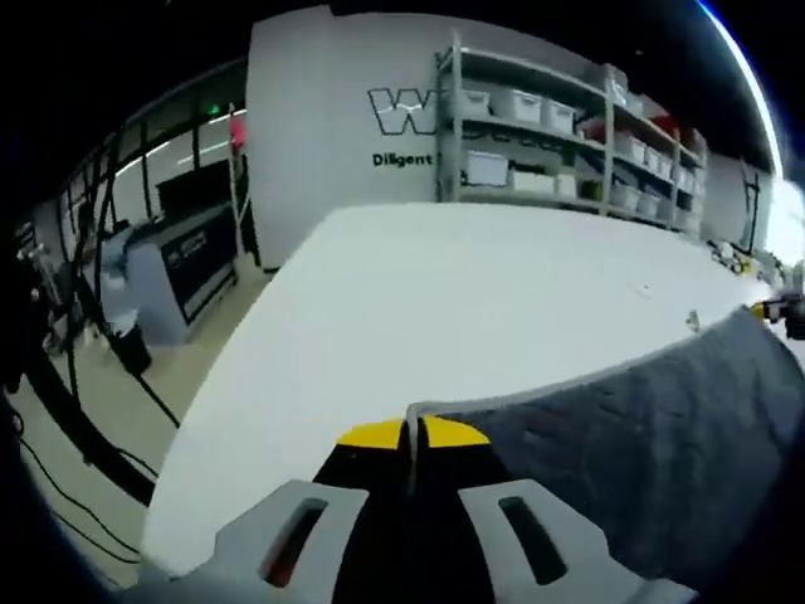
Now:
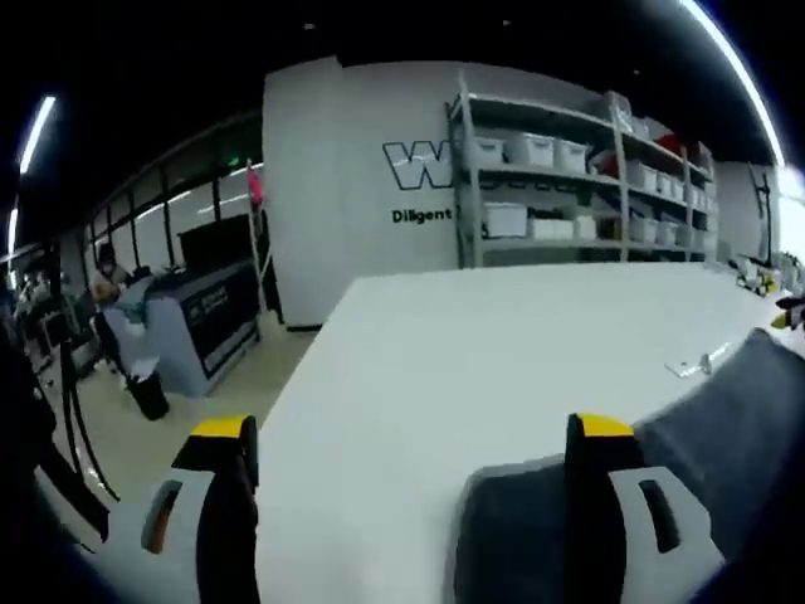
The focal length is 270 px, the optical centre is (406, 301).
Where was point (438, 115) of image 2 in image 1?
[428, 65]
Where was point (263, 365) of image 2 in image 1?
[241, 307]
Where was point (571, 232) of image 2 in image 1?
[552, 187]
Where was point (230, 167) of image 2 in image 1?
[211, 116]
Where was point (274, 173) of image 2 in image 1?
[257, 117]
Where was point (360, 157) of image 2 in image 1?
[344, 102]
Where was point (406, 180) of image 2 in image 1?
[389, 126]
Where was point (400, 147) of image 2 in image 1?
[386, 94]
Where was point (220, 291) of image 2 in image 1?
[199, 235]
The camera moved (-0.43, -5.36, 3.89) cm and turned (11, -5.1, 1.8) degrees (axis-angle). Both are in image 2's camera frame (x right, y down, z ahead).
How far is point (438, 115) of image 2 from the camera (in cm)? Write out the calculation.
In image 1: (428, 65)
Lens distortion: too large to triangulate
Estimated depth ≈ 202.2 cm
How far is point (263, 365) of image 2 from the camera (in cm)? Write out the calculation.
In image 1: (241, 307)
Lens distortion: too large to triangulate
Estimated depth ≈ 173.5 cm
